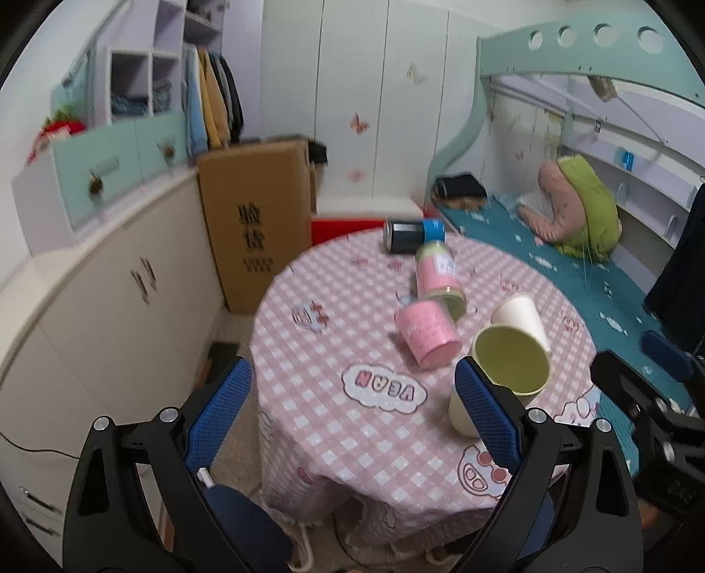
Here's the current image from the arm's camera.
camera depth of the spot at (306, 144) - 115.4 cm
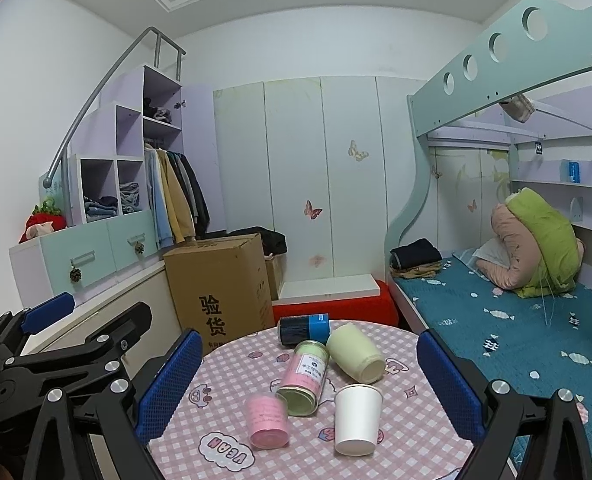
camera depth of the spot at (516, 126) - 139.2 cm
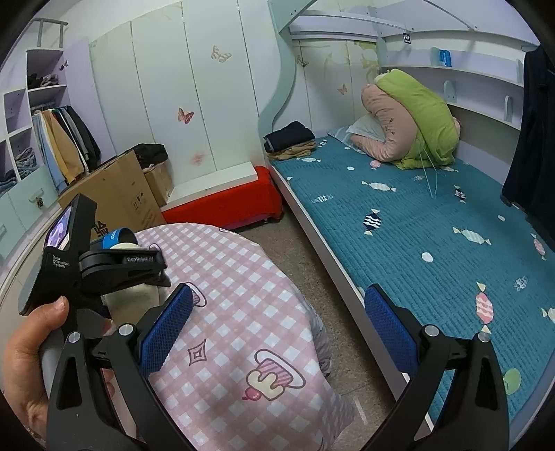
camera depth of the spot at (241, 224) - 145.6 cm
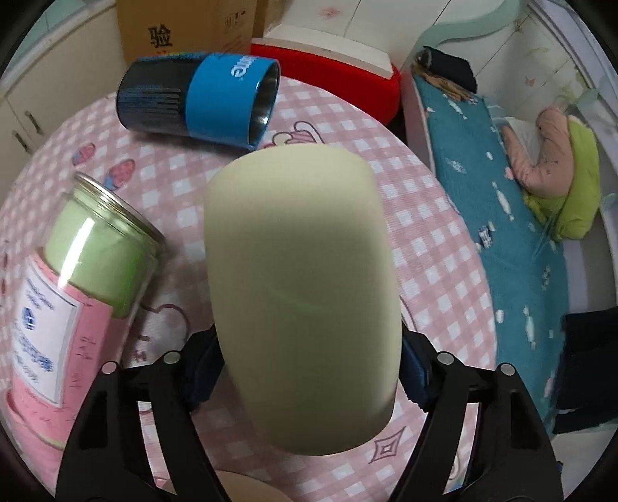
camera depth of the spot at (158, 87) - 9.5 cm
